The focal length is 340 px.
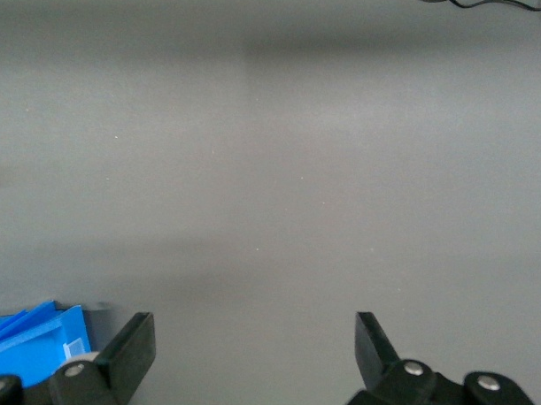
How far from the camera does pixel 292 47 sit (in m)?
0.525

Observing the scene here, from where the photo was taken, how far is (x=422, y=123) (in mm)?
540

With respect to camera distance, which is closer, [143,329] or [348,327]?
[143,329]

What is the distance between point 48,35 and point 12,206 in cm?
28.4

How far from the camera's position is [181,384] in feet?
2.020

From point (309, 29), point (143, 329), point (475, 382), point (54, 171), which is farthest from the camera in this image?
point (54, 171)

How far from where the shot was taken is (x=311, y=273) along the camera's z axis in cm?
58.0

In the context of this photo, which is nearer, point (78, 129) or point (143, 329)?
point (143, 329)

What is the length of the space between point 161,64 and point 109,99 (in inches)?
3.95

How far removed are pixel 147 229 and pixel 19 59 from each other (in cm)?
33.1

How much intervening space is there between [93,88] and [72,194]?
6.90 inches

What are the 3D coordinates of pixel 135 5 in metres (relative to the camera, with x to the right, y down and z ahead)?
(-0.206, -0.301, 0.520)

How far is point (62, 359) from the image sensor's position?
22.20 inches

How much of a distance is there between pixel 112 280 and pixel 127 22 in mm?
421

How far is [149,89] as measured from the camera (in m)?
0.538

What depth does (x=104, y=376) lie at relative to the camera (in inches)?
4.34

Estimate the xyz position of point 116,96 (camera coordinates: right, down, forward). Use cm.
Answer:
(-24.4, -16.8, 54.1)

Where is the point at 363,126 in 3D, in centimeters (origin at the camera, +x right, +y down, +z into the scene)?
(14.7, -12.0, 54.2)

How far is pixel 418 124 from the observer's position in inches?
21.26

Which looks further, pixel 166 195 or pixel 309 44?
pixel 166 195

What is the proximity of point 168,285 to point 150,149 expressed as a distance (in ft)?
0.762

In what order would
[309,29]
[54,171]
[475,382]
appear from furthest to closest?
1. [54,171]
2. [309,29]
3. [475,382]

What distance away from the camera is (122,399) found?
0.406 feet
